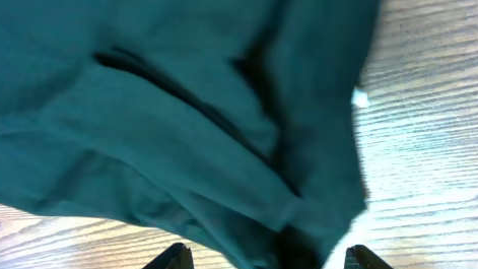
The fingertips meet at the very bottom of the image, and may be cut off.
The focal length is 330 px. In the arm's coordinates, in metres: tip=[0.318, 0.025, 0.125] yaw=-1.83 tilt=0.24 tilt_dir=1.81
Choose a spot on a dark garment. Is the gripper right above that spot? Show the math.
Dark garment: at (151, 75)
Spot straight below the gripper: (312, 93)
Gap right in the image ≈ -0.108 m
Gap up in the image ≈ 0.002 m
Image right, in the arm's axes = (cos(yaw), sin(yaw)) = (cos(-1.83), sin(-1.83)) = (-0.256, -0.967)
Image up, in the arm's axes = (-sin(yaw), cos(yaw)) = (0.967, -0.256)
Move = gap right × image right + gap up × image up = -0.108 × (-0.256, -0.967) + 0.002 × (0.967, -0.256) = (0.030, 0.104) m
Target = tip + move = (0.318, 0.025) + (0.030, 0.104) = (0.348, 0.129) m
Distance to move = √(0.030² + 0.104²) = 0.108 m
Lined up (within 0.02 m)? 0.108 ≥ 0.02, so no
